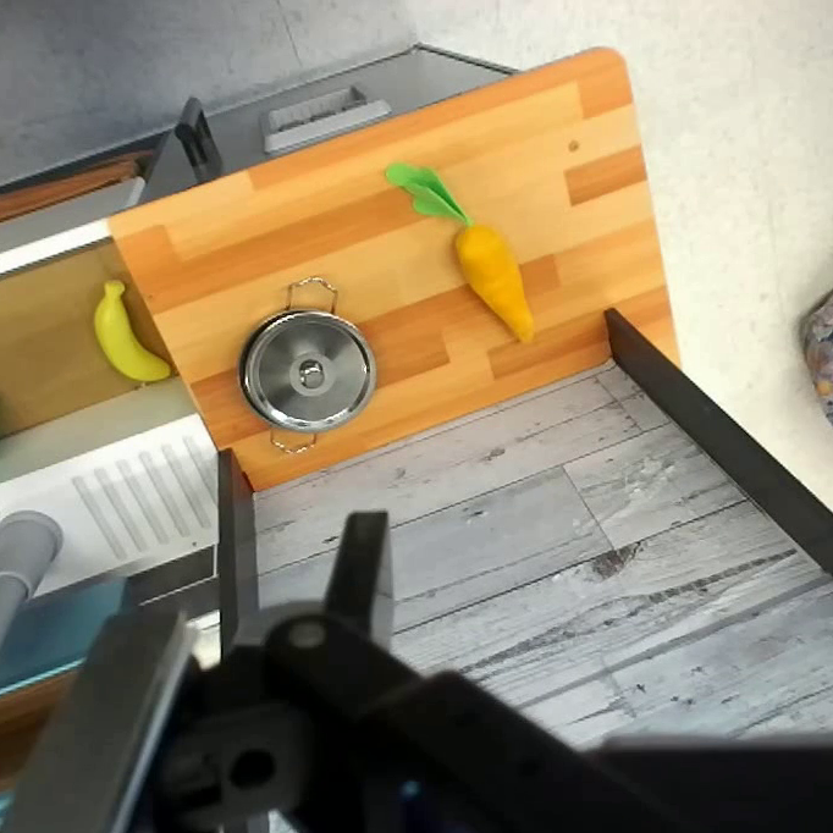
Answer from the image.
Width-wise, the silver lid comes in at 99 millimetres.
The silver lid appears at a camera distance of 661 millimetres.
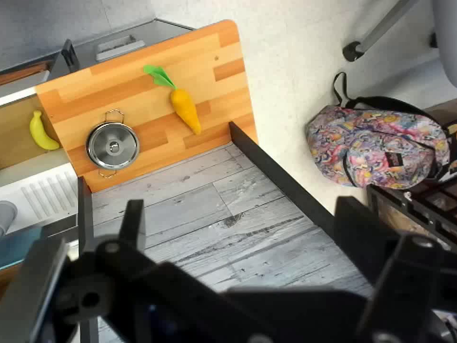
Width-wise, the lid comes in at 99 millimetres.
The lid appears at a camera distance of 661 millimetres.
